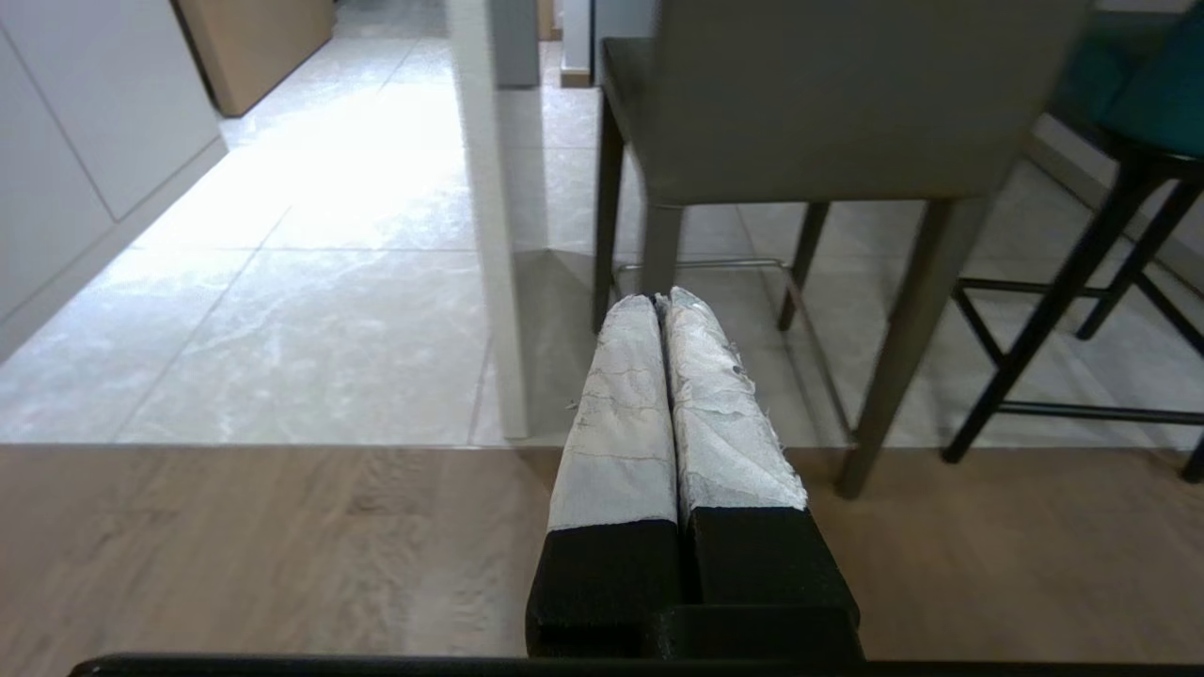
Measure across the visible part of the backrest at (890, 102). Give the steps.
Real size ≈ 36.9 cm
Endpoints: (646, 102), (1044, 102)
Size in the image = 1044 − 646 = 398 px
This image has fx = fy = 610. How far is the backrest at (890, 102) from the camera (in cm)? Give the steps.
Depth = focal length × real size ÷ size in the image = 610 × 36.9 ÷ 398 = 56.6 cm
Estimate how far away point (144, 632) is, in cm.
78.8
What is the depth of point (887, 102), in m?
0.540
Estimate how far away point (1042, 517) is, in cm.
94.4
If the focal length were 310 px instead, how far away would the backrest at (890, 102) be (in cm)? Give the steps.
Depth = focal length × real size ÷ size in the image = 310 × 36.9 ÷ 398 = 28.7 cm
